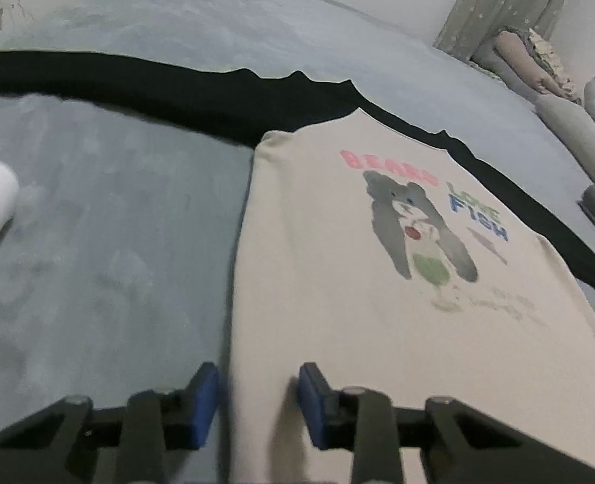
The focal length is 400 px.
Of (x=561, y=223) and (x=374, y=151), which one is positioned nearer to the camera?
(x=374, y=151)

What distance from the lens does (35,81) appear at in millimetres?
263

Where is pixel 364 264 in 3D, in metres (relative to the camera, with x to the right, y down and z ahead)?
(0.043, 0.014, 0.253)

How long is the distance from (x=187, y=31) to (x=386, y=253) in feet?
1.404

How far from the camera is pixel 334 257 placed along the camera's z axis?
0.811 ft

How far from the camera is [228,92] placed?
356 millimetres

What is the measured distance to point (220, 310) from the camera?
193mm

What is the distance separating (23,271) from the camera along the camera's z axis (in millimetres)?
155

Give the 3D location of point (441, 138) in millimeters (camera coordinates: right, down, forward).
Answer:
(192, -140, 504)

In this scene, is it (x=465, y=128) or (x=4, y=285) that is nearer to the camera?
(x=4, y=285)

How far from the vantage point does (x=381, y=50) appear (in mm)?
876

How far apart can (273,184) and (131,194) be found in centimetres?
9.8

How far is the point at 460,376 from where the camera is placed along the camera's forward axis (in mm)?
216

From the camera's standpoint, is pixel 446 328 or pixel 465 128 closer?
pixel 446 328

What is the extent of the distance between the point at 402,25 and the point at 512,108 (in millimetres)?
1603

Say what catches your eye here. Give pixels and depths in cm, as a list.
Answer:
- grey bed (88, 243): 18.5 cm

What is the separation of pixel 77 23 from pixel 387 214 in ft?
1.427

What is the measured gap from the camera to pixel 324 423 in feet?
0.343
